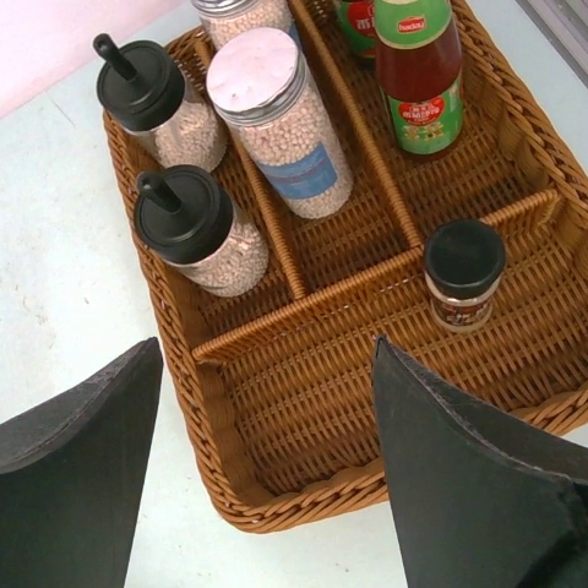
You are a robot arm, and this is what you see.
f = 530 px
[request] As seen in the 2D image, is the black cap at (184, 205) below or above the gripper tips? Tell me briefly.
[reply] In the 2D image, the black cap at (184, 205) is above the gripper tips.
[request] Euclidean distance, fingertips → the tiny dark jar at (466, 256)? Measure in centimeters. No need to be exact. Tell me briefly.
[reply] Distance from the claw tips to the tiny dark jar at (466, 256) is estimated at 17cm.
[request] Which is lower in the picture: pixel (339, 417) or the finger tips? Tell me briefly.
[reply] In the picture, pixel (339, 417) appears lower than the finger tips.
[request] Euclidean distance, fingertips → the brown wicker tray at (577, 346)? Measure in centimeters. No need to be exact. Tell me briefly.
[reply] Distance from the claw tips to the brown wicker tray at (577, 346) is estimated at 28cm.
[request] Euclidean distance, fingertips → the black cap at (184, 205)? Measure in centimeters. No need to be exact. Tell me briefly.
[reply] Distance from the claw tips to the black cap at (184, 205) is estimated at 21cm.
